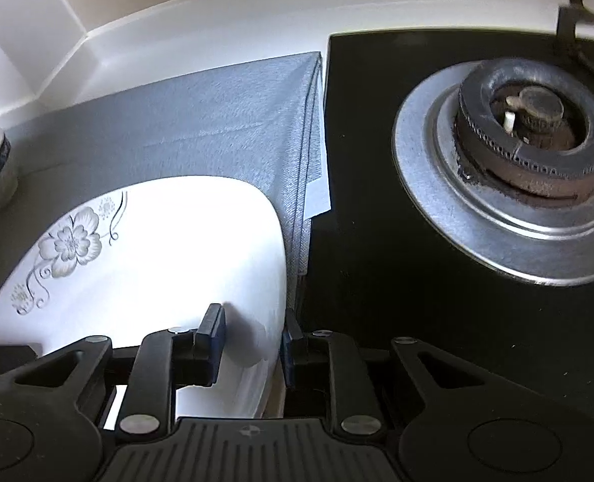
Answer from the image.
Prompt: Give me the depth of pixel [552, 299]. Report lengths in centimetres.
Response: 16.6 cm

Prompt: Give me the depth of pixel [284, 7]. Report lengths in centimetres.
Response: 37.3 cm

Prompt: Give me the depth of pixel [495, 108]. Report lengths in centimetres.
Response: 20.3 cm

